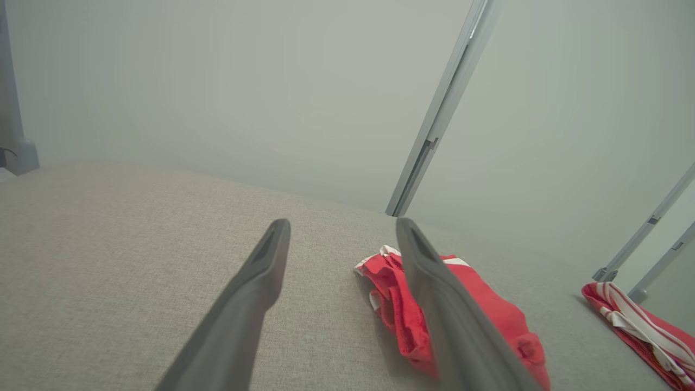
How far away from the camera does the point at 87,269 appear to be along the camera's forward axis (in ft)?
0.717

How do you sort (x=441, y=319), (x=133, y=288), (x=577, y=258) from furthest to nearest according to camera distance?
(x=577, y=258) → (x=133, y=288) → (x=441, y=319)

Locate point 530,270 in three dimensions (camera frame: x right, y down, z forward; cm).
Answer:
(33.1, 11.5, 47.2)

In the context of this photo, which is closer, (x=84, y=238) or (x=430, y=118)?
(x=84, y=238)

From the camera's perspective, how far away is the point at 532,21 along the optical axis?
63.4 cm

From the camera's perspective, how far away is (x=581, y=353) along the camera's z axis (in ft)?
1.005

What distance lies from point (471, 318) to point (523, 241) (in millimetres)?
1074

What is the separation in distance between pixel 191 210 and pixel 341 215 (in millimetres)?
217

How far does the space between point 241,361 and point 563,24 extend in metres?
0.956

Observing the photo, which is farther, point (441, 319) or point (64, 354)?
point (64, 354)

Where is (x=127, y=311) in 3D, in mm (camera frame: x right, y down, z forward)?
(-167, 80, 197)

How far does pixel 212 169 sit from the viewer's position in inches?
27.30

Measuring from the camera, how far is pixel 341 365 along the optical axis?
21.1cm

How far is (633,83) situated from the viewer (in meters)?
0.720

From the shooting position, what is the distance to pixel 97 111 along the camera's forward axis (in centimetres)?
59.3

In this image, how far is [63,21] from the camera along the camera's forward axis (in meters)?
0.505

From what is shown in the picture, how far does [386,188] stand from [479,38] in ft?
1.456

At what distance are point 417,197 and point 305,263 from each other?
0.601 m

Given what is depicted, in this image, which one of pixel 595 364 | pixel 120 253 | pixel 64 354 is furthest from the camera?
pixel 595 364

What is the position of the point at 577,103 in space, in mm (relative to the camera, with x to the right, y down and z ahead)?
(662, -296, 736)

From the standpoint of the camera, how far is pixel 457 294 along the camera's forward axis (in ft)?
0.228

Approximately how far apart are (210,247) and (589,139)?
1.055m
